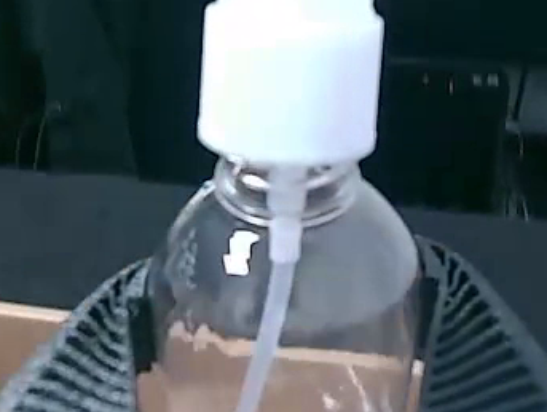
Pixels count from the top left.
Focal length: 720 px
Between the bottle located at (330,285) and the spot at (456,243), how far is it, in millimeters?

Approximately 203 mm.

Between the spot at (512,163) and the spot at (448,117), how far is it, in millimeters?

Approximately 232 mm.

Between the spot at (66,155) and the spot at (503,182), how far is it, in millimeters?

Approximately 1110 mm.

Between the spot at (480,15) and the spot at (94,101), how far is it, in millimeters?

Approximately 1028 mm.

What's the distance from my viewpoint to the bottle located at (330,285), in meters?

The camera is 0.112 m from the bottle located at (330,285).

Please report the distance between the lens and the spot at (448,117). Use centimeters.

About 149.8 cm.

